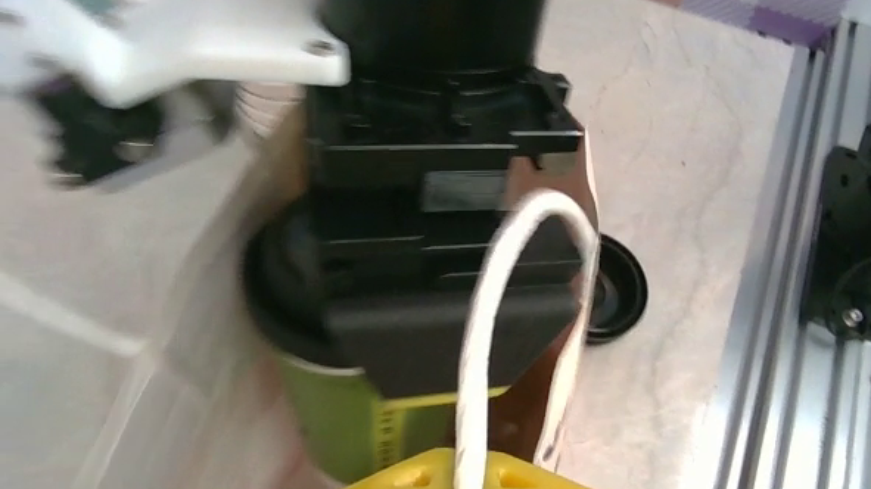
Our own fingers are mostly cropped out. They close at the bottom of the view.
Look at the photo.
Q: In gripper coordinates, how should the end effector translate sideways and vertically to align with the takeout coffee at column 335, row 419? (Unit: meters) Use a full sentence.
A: The alignment correction needed for the takeout coffee at column 335, row 419 in the gripper's own frame is 0.045 meters to the left and 0.063 meters down.
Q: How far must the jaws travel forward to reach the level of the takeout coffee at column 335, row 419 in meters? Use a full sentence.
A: The along-axis distance from the fingertips to the takeout coffee at column 335, row 419 works out to 0.089 meters.
